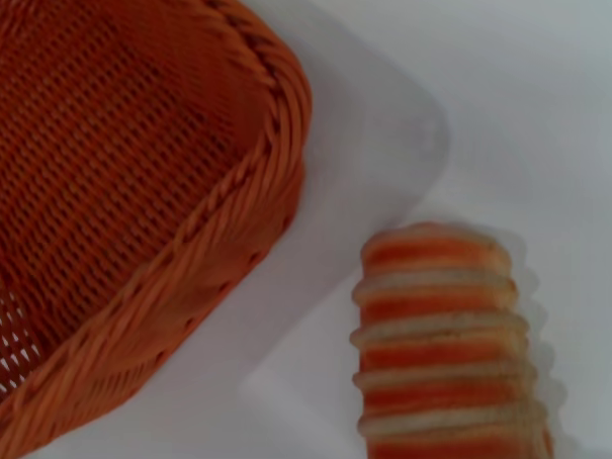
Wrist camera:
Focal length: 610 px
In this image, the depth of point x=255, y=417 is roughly 26.4 centimeters.
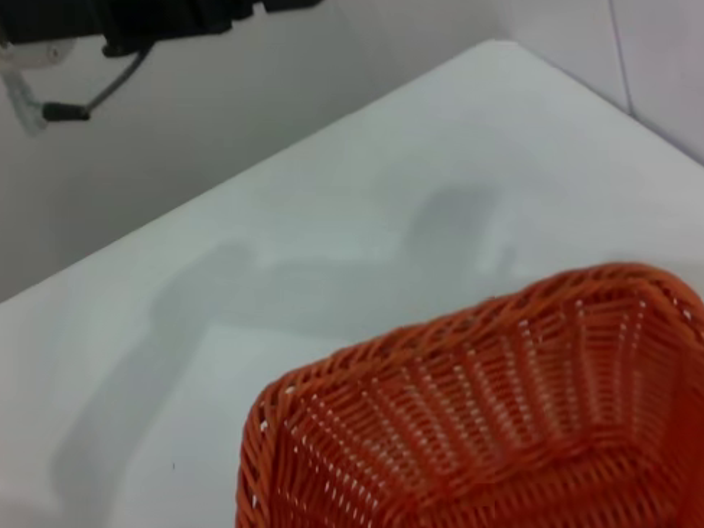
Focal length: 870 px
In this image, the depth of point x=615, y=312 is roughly 43.1 centimeters.
